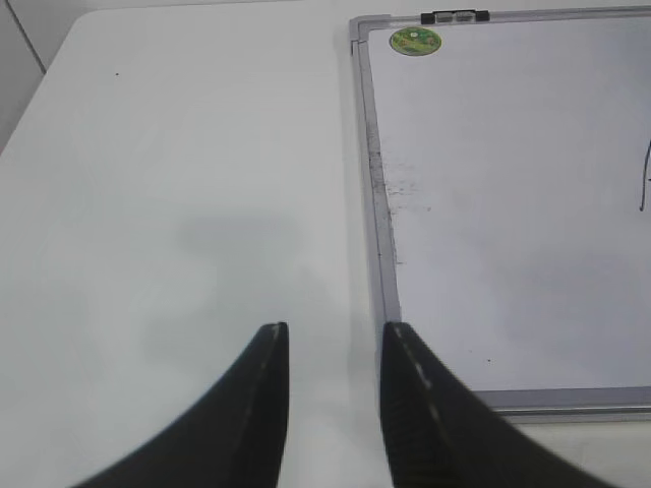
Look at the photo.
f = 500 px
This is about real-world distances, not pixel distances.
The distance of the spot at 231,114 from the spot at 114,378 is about 271 millimetres.
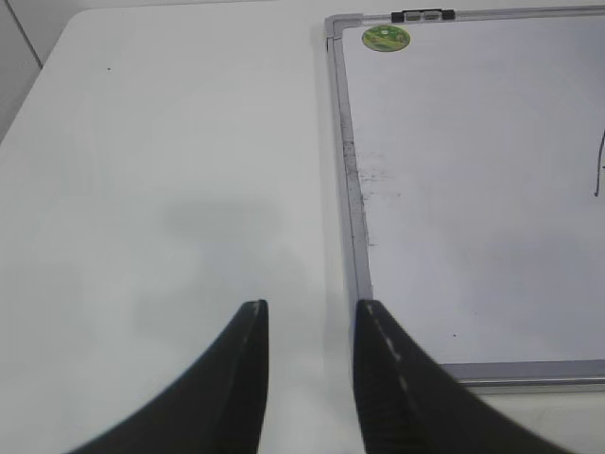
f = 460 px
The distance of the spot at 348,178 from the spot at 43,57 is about 483 millimetres.
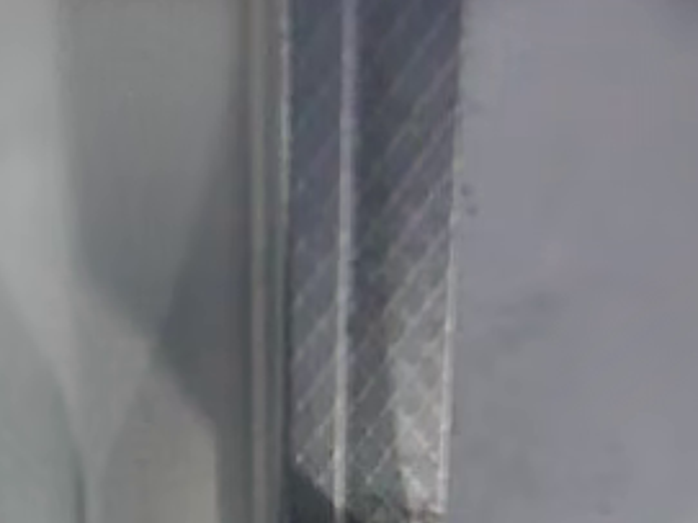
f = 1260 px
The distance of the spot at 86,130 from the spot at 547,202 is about 43 millimetres.
